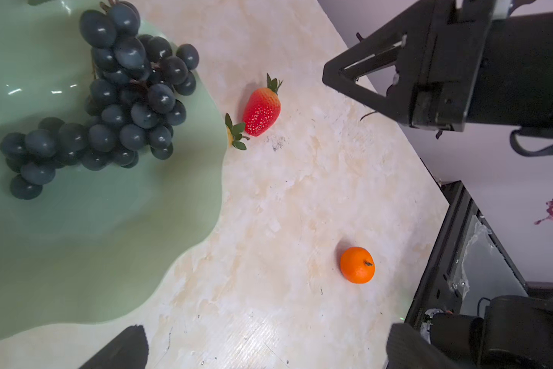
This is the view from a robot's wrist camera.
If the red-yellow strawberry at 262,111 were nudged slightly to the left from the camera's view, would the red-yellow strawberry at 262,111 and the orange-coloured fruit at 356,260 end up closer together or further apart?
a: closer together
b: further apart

b

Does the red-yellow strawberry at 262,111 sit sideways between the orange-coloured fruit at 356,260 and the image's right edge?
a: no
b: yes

a

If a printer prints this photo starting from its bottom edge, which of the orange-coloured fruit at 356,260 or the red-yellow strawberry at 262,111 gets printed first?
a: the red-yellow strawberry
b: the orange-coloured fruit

b

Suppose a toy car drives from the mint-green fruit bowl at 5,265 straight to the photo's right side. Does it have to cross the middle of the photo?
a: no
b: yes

b

